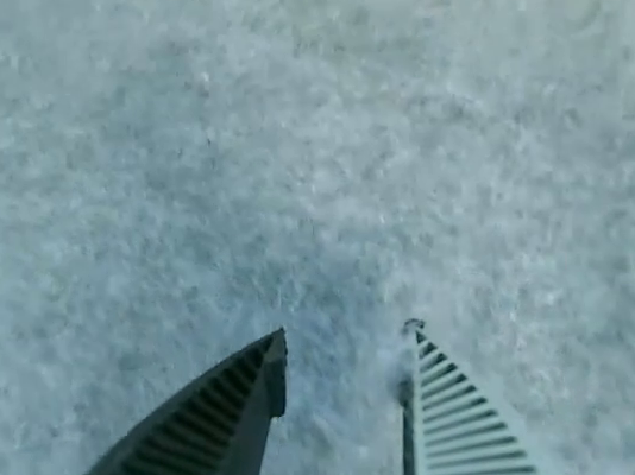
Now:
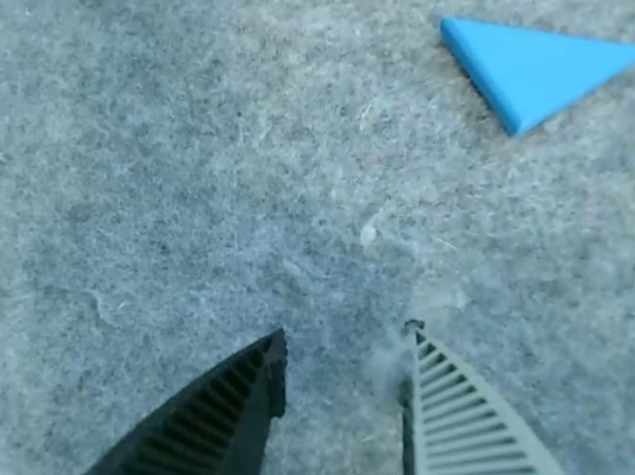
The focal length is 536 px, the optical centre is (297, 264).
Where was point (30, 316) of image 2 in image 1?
[75, 461]
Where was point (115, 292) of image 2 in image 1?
hidden
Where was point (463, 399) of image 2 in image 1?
on the gripper
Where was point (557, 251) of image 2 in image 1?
[566, 419]
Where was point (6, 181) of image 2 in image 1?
[69, 333]
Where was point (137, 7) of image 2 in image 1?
[196, 192]
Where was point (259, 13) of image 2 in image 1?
[298, 200]
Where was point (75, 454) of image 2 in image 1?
out of view
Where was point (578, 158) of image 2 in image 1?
[578, 333]
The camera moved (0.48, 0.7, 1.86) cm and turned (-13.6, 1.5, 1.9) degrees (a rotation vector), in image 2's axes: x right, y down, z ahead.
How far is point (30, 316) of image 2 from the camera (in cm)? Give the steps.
Same point in image 1: (75, 461)
Lens distortion: small
Corrected for the turn = (75, 461) rotated by (13.6, -1.5, -1.9) degrees = (76, 334)
Disparity in x = 76 - 30 = 46 px
Pixels from centre = 76 - 297 = -221 px
Depth = (focal length * move right - pixels from centre * move ahead) / disparity = (536 * 0.48 - (-221) * 1.86) / 46 = (257.28 - (-411.06)) / 46 = 668.34 / 46 = 14.5 cm
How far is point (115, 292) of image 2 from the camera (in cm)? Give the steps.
Same point in image 1: hidden, so can't triangulate
Depth ≈ 14.3 cm
